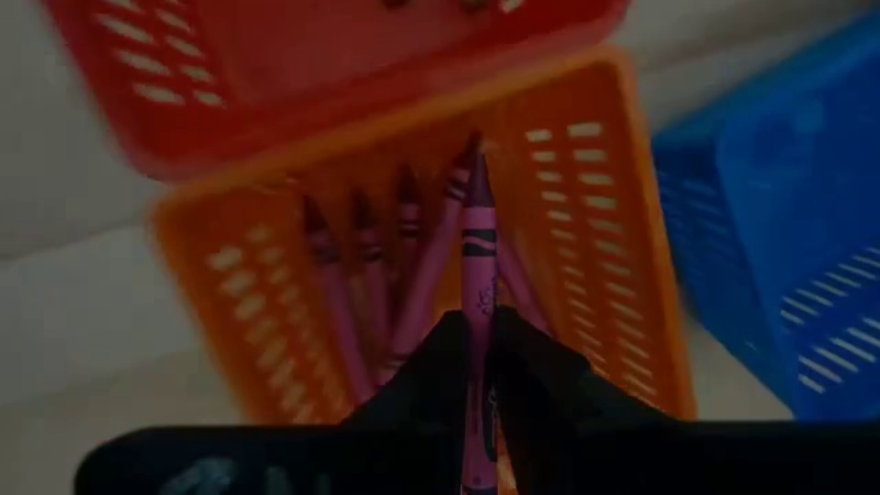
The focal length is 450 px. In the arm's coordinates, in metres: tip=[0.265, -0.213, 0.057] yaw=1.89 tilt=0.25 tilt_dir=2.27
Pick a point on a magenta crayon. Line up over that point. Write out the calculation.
Magenta crayon: at (476, 261)
Going straight down, the gripper lands at: (443, 275)
Gap right in the picture ~ -0.004 m
Gap up in the picture ~ 0.019 m
Picture right, in the arm's axes = (cos(yaw), sin(yaw)) = (cos(1.89), sin(1.89)) = (-0.314, 0.949)
Picture up, in the arm's axes = (-sin(yaw), cos(yaw)) = (-0.949, -0.314)
Move = gap right * picture right + gap up * picture up = -0.004 * (-0.314, 0.949) + 0.019 * (-0.949, -0.314) = (-0.017, -0.010) m
Goal = tip + move = (0.265, -0.213) + (-0.017, -0.010) = (0.248, -0.223) m
Distance to move = sqrt((-0.017)**2 + (-0.010)**2) = 0.01972 m
Lined up before moving (within 0.02 m)? 0.01972 < 0.02, so yes
